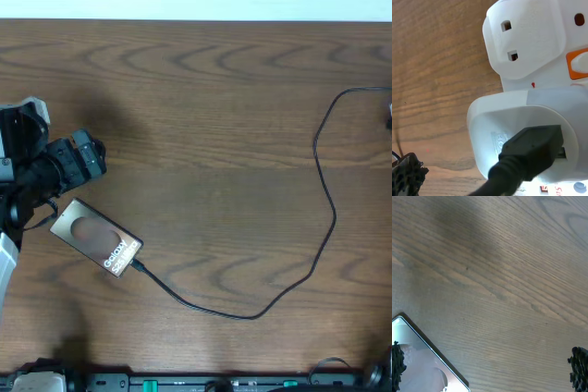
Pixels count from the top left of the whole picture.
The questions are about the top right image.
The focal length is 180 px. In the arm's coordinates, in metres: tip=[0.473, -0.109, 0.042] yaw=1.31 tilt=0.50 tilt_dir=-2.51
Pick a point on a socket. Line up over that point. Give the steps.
Socket: at (584, 32)
Spot straight below the gripper: (500, 162)
Error right in the picture ~ 0.037 m
Error up in the picture ~ 0.069 m
Picture right, in the arm's axes = (cos(yaw), sin(yaw)) = (cos(1.31), sin(1.31)) = (0.258, 0.966)
Picture up, in the arm's axes = (-sin(yaw), cos(yaw)) = (-0.966, 0.258)
Move = error right * picture right + error up * picture up = 0.037 * (0.258, 0.966) + 0.069 * (-0.966, 0.258) = (-0.057, 0.054) m
New position = tip + move = (0.473, -0.109) + (-0.057, 0.054) = (0.416, -0.055) m
Distance to move = sqrt((-0.057)**2 + 0.054**2) = 0.079 m
Lined up before the move (within 0.02 m)? 0.079 >= 0.02, so no
